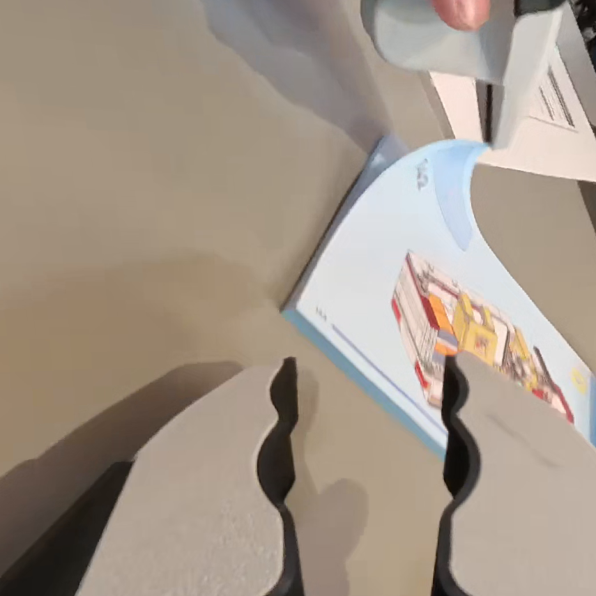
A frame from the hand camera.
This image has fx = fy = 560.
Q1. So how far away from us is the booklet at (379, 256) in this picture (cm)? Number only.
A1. 21.9

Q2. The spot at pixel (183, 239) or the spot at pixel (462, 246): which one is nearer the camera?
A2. spot at pixel (183, 239)

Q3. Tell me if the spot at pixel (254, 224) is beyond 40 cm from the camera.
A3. Nope

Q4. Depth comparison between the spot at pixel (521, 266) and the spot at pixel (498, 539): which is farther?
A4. spot at pixel (521, 266)

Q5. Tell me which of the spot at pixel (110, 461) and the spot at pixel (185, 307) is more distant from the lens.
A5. spot at pixel (185, 307)

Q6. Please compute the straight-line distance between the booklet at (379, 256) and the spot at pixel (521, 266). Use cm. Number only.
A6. 13.0

